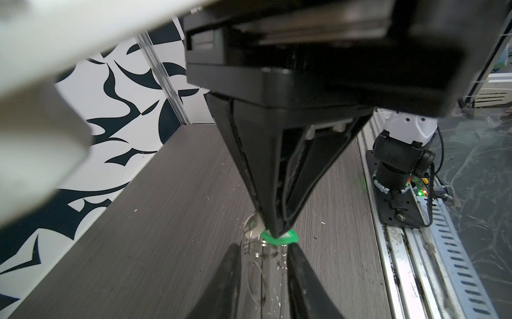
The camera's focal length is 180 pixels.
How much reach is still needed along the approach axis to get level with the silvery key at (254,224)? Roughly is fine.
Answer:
Approx. 0.01 metres.
